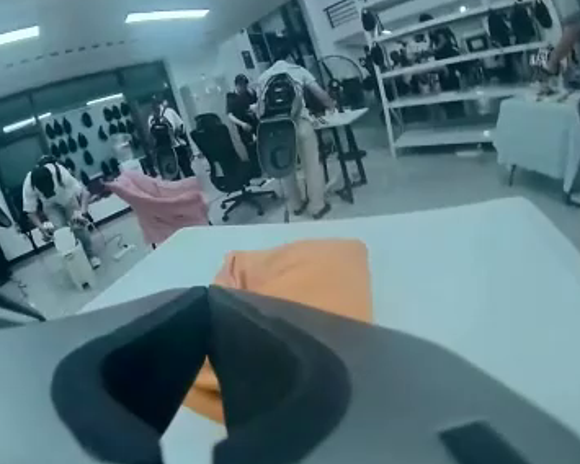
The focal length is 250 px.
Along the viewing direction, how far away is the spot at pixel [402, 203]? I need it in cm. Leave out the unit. 211
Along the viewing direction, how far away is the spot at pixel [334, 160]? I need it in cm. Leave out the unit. 342
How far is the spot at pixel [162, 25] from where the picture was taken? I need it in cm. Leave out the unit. 256
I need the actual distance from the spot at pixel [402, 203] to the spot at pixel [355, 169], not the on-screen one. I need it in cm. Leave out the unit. 95
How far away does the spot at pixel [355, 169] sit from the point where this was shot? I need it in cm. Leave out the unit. 291
